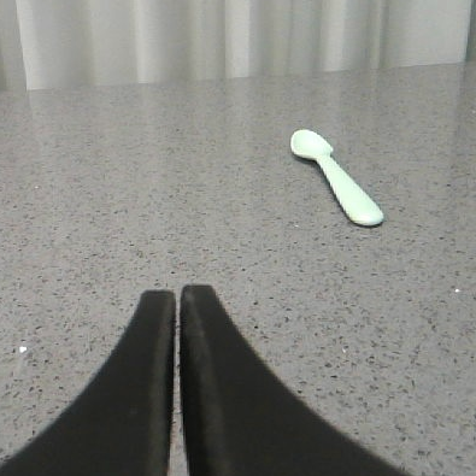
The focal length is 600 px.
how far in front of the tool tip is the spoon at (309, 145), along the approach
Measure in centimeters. 37.7 cm.
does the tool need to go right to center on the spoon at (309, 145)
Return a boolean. True
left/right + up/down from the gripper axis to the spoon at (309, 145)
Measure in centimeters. Right: 12.2 cm; down: 8.8 cm.
